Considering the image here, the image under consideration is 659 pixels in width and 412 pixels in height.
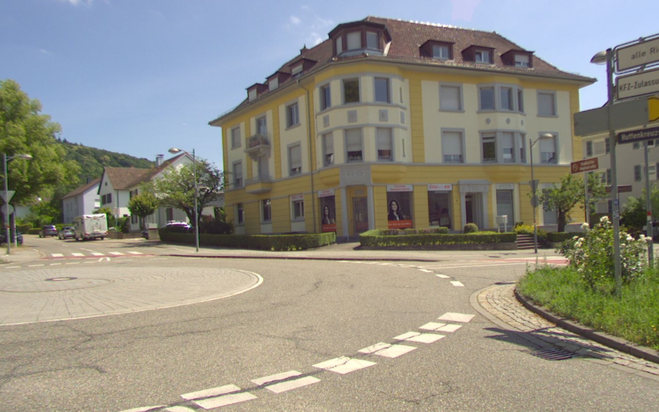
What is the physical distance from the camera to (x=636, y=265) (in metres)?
7.02

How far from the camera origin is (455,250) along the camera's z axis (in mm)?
25171

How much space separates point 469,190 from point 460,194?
741 mm

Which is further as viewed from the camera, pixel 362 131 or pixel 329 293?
pixel 362 131

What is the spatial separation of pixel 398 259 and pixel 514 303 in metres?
12.0

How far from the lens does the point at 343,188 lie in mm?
29512

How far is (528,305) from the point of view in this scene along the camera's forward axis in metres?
7.91

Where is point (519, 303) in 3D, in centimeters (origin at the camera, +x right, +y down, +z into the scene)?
(328, 163, 810)

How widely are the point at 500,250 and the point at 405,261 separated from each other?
8731 mm

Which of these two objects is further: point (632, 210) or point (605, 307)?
point (632, 210)

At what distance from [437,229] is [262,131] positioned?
55.9ft

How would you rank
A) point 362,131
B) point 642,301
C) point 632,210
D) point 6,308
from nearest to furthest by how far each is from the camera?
point 642,301, point 6,308, point 362,131, point 632,210

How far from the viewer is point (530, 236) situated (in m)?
28.5

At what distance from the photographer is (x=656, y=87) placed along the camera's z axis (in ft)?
21.3

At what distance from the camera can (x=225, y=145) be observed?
43.6 meters

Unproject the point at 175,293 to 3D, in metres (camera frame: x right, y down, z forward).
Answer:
(-3.40, 1.88, 10.69)

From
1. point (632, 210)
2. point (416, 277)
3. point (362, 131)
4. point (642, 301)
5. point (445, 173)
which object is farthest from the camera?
point (632, 210)

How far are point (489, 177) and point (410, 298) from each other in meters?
25.4

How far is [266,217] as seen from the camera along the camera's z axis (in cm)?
3863

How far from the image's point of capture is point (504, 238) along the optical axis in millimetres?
26043

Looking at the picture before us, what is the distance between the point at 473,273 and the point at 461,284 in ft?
7.33

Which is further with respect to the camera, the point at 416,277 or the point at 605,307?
the point at 416,277

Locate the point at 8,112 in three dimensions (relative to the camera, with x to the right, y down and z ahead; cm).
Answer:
(-2608, -738, 4053)
